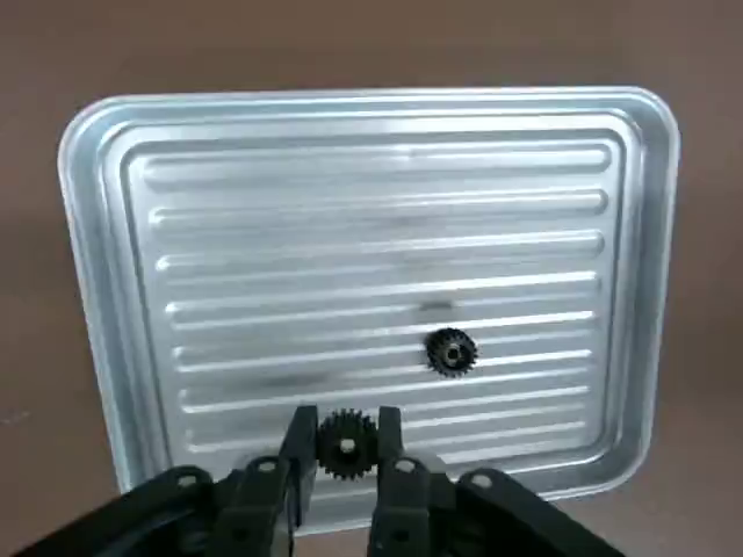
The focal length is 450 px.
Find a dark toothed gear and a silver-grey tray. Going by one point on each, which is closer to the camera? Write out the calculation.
Dark toothed gear: pixel (346, 434), depth ≈ 14.7 cm
Silver-grey tray: pixel (274, 244), depth ≈ 19.4 cm
Comparison: 14.7 < 19.4
Closer: dark toothed gear
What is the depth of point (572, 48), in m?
0.195
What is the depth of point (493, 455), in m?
0.231
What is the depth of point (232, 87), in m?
0.180
